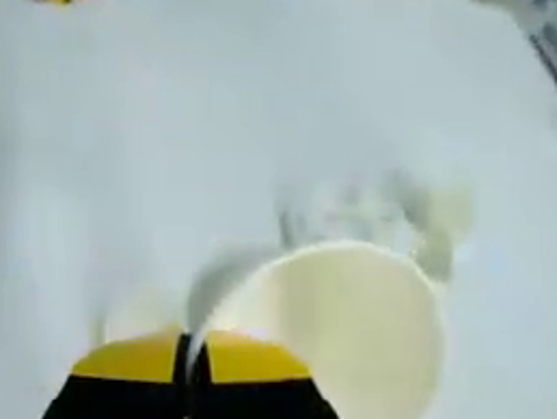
Query: Tell me the distance from the viewpoint to the point at (245,46). I need it in cm. Return JSON.
Result: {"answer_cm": 53.2}
Query: Is the point at (117,78) farther from the camera than the point at (109,318), or is it the other way around? Return JSON.
Result: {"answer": "point at (117,78)"}
Query: What's the range from the camera to the point at (497,204)? I need it in cm. Return JSON.
Result: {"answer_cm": 65.1}
Query: Checking: how far is the point at (363,132) from the point at (422,249)? I need it in cm. Return JSON.
Result: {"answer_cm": 18.6}
Query: Can you see whether the point at (292,37) or the point at (422,249) is farther from the camera? Return JSON.
Result: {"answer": "point at (292,37)"}
Query: I need the actual distance from the point at (292,37) to the point at (497,204), not the on-screen one. I need it in cm. Return JSON.
Result: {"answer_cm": 39.7}
Query: The point at (363,132) — depth? I need it in cm. Return JSON.
Result: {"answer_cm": 56.7}
